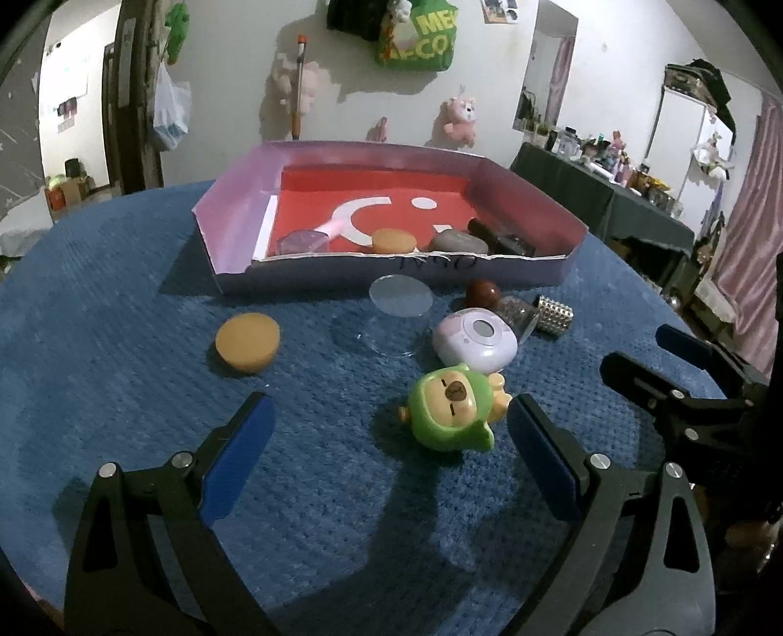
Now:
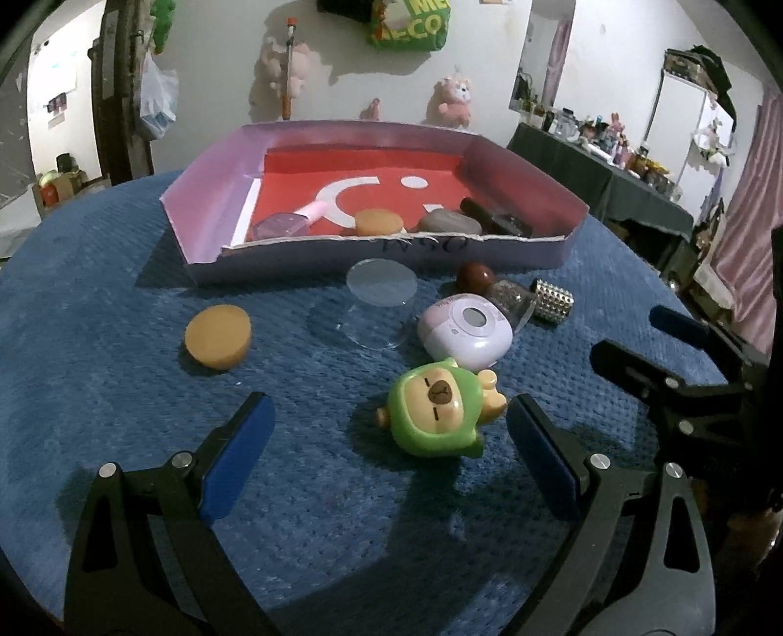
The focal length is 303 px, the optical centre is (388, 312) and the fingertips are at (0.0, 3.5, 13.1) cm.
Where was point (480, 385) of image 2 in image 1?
[490, 386]
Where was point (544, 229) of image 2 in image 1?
[546, 248]
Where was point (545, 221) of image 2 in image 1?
[547, 241]
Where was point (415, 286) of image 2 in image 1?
[430, 300]
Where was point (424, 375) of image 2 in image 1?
[441, 377]
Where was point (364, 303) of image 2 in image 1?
[385, 314]
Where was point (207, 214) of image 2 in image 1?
[228, 227]
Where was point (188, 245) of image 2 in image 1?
[214, 256]
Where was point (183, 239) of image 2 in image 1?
[211, 250]
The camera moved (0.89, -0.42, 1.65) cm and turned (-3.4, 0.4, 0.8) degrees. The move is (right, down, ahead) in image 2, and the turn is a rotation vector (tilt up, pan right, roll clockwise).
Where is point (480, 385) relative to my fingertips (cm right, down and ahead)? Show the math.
Match in image 1: (490, 386)
Lens distortion: small
Corrected for the turn = (490, 386) rotated by (3.4, -0.4, -0.8) degrees = (487, 366)
Parallax in y = 366 - 385 = -19 px
Pixels from centre = 366 - 312 = 54 px
Depth = (focal length × move down - pixels from centre × move ahead) / parallax = (303 × (-0.42) - 54 × 1.65) / (-19) = (-127.26 - 89.1) / (-19) = -216.36 / (-19) = 11.4 cm
Right of the camera ≈ 3.6 cm
Down from the camera ≈ 2.9 cm
From the fingertips = (right, down, depth) - fingertips = (3.6, 2.9, 11.4) - (0.0, 3.5, 13.1) = (3.6, -0.6, -1.7) cm
If I closed now, would that point be between the fingertips? maybe
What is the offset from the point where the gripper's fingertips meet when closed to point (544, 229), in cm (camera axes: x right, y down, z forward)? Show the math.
Match in image 1: (546, 248)
Lens distortion: too large to triangulate
Estimated depth ≈ 27.0 cm
Right of the camera ≈ 15.8 cm
Down from the camera ≈ -8.4 cm
From the fingertips = (right, down, depth) - fingertips = (15.8, -8.4, 27.0) - (0.0, 3.5, 13.1) = (15.8, -11.9, 13.9) cm
If I closed now, would that point be between the fingertips? no
